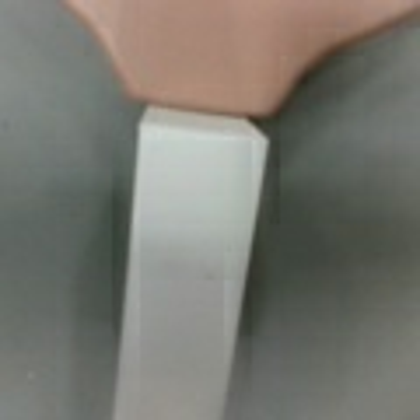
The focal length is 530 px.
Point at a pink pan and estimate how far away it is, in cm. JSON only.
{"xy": [218, 47], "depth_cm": 10.1}
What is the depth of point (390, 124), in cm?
12.5
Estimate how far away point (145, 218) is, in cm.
8.6
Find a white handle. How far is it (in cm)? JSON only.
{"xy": [194, 271], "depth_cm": 9.0}
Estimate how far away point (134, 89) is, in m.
0.103
